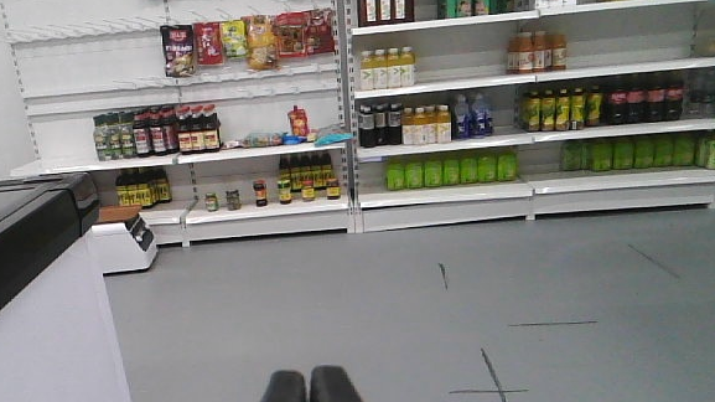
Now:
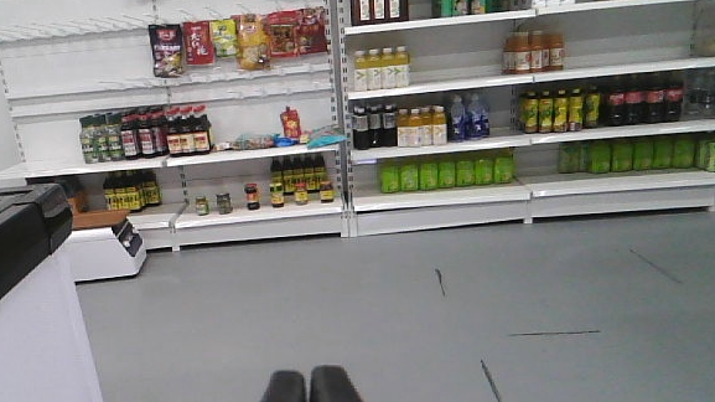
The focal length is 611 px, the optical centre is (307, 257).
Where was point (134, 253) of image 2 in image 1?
[146, 248]
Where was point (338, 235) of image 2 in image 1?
[345, 231]
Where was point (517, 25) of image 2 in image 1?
[520, 26]
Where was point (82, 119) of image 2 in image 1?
[96, 118]
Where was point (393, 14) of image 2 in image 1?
[399, 15]
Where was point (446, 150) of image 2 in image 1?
[450, 148]
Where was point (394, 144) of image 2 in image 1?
[399, 142]
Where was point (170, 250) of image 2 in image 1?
[180, 245]
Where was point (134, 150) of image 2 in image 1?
[146, 148]
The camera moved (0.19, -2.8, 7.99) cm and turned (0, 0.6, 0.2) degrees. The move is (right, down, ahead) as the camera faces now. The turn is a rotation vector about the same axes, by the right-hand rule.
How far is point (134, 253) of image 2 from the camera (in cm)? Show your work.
Match in image 1: (146, 248)
Lens distortion: small
Corrected for the turn = (146, 248) rotated by (0, -0.6, -0.2) degrees = (139, 249)
Shift in x = 139 - 134 = 5 px, too small to triangulate
Depth ~ 294.8 cm
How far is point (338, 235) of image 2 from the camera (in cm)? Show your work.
Match in image 1: (345, 231)
Lens distortion: small
Corrected for the turn = (345, 231) rotated by (0, -0.6, -0.2) degrees = (338, 231)
Shift in y = 231 - 235 = -4 px, too small to triangulate
Depth ~ 319.9 cm
